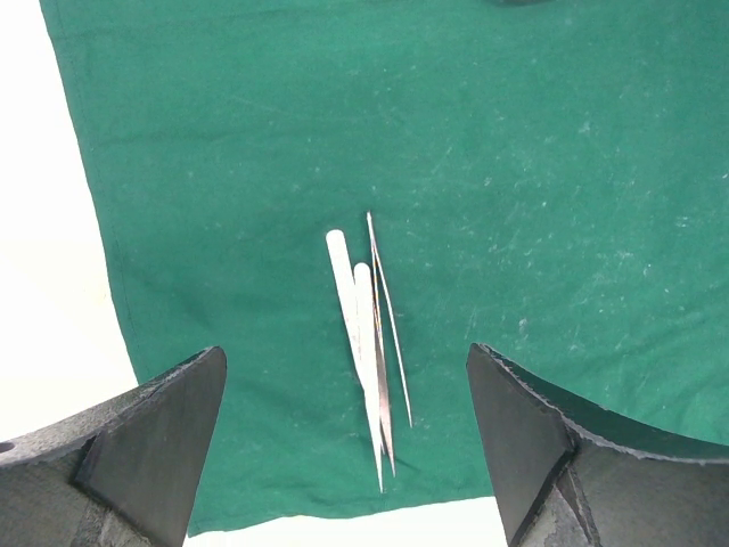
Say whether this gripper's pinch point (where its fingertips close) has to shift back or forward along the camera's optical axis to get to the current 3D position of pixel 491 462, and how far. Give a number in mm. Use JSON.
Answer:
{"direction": "back", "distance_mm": 24}

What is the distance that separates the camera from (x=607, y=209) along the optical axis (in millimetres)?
254

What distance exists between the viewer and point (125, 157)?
23.4cm

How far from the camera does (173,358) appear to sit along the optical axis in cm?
25.5

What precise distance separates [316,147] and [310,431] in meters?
0.165

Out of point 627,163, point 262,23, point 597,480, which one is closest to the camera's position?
point 597,480

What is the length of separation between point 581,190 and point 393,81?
4.81 inches

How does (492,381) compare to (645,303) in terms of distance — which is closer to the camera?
(492,381)

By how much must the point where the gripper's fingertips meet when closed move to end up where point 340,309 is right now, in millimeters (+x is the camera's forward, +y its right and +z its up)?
(107, -10, 6)

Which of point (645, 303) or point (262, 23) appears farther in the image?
point (645, 303)

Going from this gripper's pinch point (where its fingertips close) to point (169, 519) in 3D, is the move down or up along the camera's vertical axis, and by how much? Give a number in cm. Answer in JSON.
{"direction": "down", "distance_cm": 3.3}

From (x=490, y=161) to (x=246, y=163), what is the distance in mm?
133

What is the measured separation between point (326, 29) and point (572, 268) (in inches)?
7.47

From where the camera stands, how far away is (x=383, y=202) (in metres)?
0.246

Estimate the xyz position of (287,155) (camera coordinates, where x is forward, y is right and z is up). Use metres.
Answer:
(0.238, -0.045, 0.065)

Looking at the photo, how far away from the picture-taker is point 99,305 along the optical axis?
249 millimetres

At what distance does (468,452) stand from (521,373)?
18.6 cm

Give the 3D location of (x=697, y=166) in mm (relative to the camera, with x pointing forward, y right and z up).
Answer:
(252, 187, 63)

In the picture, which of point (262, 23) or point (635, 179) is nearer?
point (262, 23)

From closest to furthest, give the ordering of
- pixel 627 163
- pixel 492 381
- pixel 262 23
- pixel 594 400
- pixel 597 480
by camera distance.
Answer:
pixel 597 480 < pixel 492 381 < pixel 262 23 < pixel 627 163 < pixel 594 400

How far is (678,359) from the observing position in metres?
0.271

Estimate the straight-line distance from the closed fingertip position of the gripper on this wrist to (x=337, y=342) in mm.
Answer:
112

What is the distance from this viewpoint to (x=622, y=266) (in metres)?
0.261

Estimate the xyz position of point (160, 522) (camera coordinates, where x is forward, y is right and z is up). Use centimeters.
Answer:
(9.9, -4.8, -5.5)

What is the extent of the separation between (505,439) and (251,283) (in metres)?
0.176

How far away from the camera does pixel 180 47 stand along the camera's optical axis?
8.83 inches

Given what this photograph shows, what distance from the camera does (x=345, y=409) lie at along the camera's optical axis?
267 millimetres
